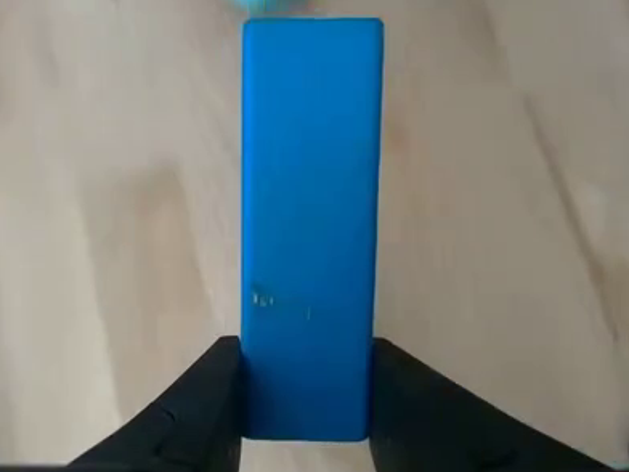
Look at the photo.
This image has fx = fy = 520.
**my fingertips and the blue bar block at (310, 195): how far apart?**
3.9 centimetres

